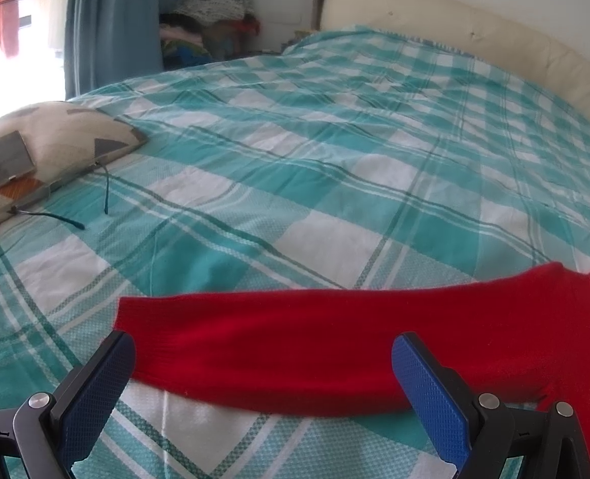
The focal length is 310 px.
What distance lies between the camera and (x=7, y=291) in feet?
0.58

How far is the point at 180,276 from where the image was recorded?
0.761 ft

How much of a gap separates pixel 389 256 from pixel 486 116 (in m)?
0.95

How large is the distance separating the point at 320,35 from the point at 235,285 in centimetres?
158.5

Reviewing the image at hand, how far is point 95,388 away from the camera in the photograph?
0.231 feet

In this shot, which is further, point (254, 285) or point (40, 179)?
point (40, 179)

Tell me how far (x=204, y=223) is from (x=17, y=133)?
38.8 cm

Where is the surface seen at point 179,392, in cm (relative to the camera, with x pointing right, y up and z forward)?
(-6.4, -8.8, 15.5)

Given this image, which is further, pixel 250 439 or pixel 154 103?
pixel 154 103

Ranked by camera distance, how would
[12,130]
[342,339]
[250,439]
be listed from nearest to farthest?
1. [250,439]
2. [342,339]
3. [12,130]

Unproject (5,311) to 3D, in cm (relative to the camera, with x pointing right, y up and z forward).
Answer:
(-22.3, -5.6, 16.0)

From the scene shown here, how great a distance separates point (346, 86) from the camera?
2.768 feet

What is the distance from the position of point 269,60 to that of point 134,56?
31.07 inches

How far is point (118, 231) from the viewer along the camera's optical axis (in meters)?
0.26

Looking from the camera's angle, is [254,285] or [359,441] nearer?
[359,441]

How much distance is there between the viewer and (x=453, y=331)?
0.21 metres

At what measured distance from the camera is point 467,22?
3.498 ft

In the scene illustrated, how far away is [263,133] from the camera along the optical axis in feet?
1.51

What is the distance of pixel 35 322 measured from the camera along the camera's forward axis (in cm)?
16.5

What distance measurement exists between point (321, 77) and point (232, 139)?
66.8 centimetres

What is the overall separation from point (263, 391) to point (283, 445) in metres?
0.03

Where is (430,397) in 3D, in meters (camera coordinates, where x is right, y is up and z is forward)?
(0.043, -0.048, 0.081)

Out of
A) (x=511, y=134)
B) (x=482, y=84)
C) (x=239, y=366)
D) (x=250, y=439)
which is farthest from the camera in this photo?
(x=482, y=84)
